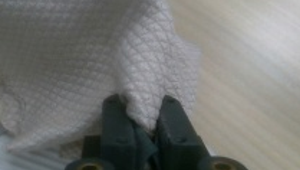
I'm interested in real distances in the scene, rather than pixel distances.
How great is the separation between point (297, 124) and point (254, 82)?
0.116 feet

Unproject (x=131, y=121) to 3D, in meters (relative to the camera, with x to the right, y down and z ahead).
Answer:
(-0.005, 0.010, 0.085)

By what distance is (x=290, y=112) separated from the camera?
20.3 centimetres

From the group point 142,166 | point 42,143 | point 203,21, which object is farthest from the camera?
point 203,21

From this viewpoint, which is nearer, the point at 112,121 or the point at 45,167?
the point at 112,121

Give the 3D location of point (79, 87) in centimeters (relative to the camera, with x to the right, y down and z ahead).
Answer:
(-2.3, 0.1, 9.8)

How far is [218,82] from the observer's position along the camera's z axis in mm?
205

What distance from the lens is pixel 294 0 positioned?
0.27m

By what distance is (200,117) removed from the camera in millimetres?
187

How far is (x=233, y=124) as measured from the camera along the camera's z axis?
189 mm

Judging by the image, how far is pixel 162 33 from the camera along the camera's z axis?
9.0 centimetres

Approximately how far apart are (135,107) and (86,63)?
2.2 centimetres

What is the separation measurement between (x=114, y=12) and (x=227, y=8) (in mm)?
178

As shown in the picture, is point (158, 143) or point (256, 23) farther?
point (256, 23)

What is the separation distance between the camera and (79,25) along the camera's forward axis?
89 mm

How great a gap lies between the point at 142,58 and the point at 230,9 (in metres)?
0.18

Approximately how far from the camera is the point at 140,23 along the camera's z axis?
89 mm

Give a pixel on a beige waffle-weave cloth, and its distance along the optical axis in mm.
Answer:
[65,39], 92 mm
